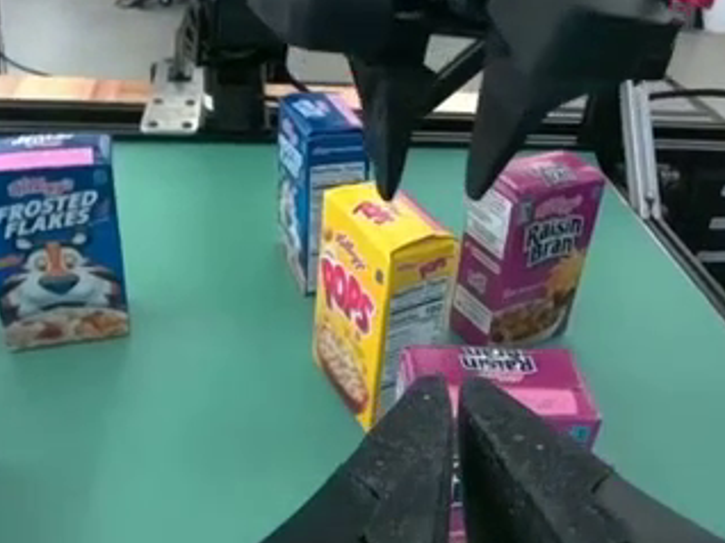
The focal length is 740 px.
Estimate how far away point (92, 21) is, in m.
3.363
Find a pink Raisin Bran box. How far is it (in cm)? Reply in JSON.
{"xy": [530, 222], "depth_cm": 43.1}
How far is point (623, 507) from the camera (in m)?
0.067
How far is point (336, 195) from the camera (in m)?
0.393
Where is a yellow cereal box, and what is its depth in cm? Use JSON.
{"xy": [388, 252], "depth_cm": 35.3}
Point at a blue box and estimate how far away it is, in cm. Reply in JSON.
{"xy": [44, 201], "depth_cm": 39.8}
